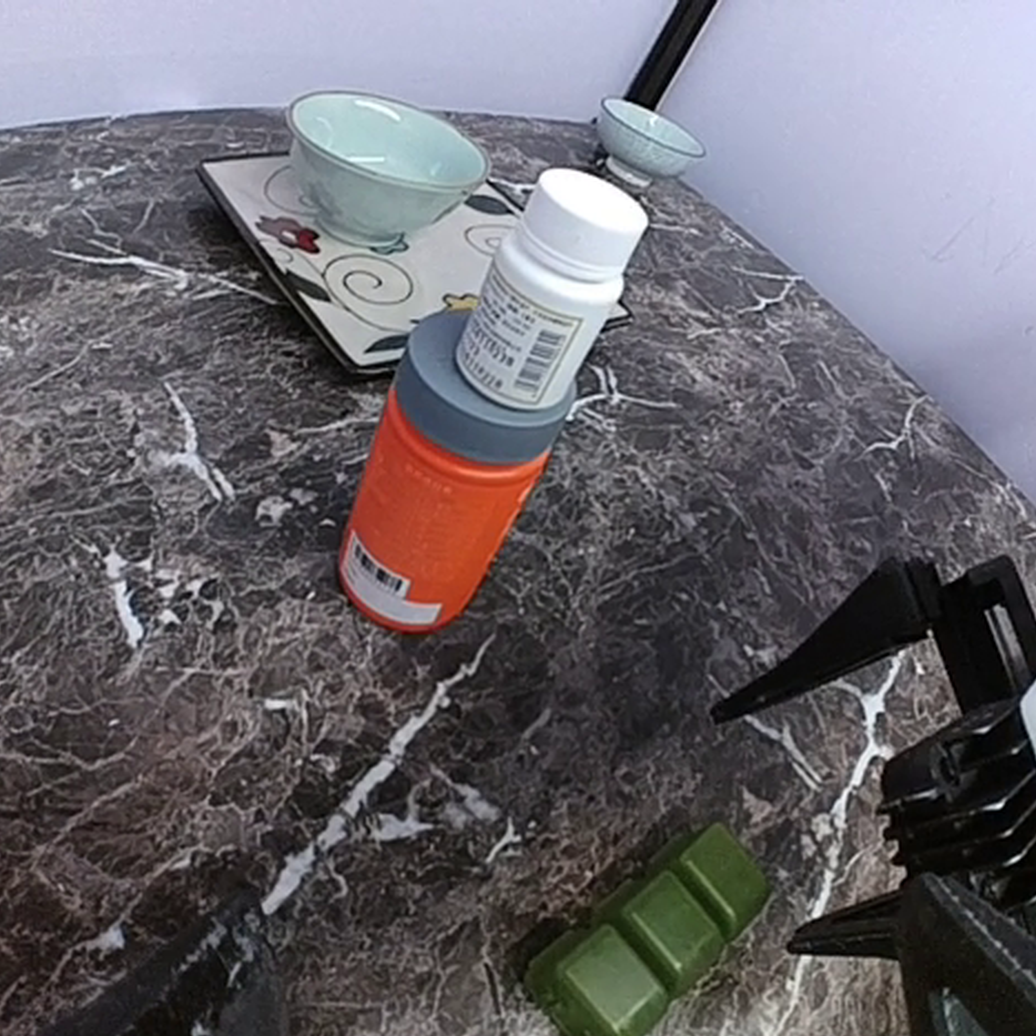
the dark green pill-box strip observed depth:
19.4 centimetres.
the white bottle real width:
3.1 centimetres.
